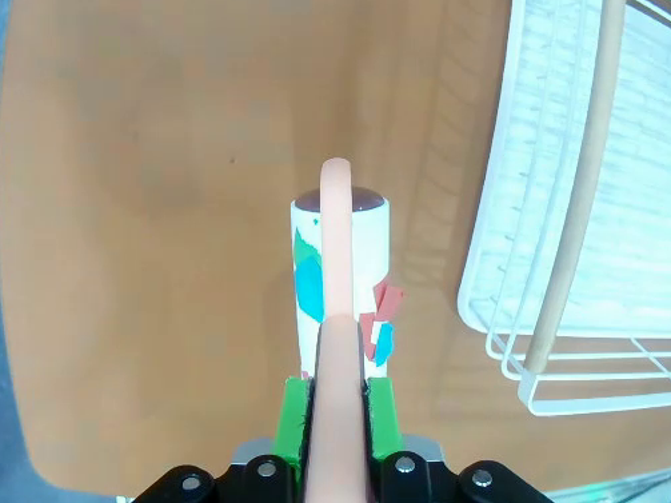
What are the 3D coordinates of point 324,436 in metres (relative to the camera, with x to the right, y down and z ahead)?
(-0.003, 0.048, 0.119)

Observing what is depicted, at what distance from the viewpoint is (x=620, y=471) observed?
0.542 metres

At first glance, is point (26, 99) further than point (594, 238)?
No

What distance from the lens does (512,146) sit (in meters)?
0.375

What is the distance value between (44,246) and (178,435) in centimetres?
20.7

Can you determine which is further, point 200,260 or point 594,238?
point 594,238

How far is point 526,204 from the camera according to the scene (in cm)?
38.3

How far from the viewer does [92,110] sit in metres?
0.315

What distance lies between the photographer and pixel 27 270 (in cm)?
34.0

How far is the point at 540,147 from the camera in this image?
37.8 cm

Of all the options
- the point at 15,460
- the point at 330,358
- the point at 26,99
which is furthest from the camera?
the point at 15,460

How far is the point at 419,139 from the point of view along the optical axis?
363 mm

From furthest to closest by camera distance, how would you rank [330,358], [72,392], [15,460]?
[15,460], [72,392], [330,358]

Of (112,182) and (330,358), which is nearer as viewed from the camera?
(330,358)

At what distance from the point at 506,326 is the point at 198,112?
12.66 inches

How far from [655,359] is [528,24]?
0.412 metres

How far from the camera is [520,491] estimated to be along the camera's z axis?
93 millimetres

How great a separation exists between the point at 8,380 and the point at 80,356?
126.6 centimetres

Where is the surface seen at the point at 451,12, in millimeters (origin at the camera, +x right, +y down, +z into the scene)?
(89, -185, 336)

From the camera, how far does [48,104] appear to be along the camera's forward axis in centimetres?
30.7

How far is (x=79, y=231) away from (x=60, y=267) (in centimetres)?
3.6

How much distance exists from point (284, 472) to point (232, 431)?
34.3 cm

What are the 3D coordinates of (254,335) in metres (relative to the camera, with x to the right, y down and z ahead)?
(-0.067, 0.069, 0.389)
